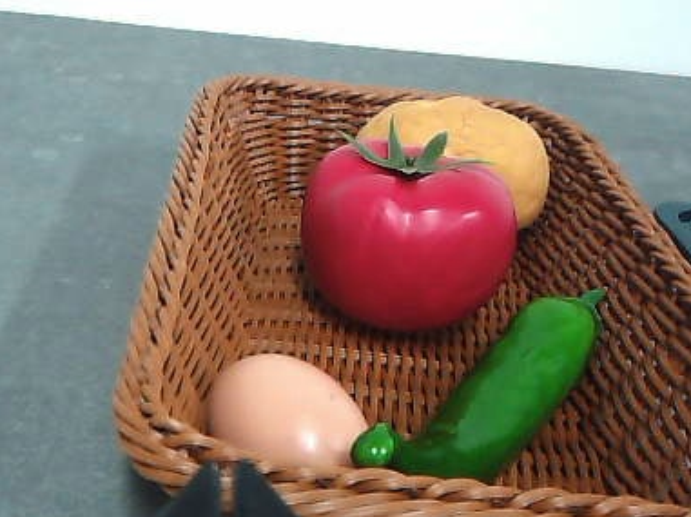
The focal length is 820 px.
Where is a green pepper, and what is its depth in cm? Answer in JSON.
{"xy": [505, 387], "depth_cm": 27.5}
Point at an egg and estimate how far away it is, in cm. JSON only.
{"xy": [283, 412], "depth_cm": 24.1}
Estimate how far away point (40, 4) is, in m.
0.702
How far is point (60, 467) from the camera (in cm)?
27.7
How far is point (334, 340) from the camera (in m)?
0.337
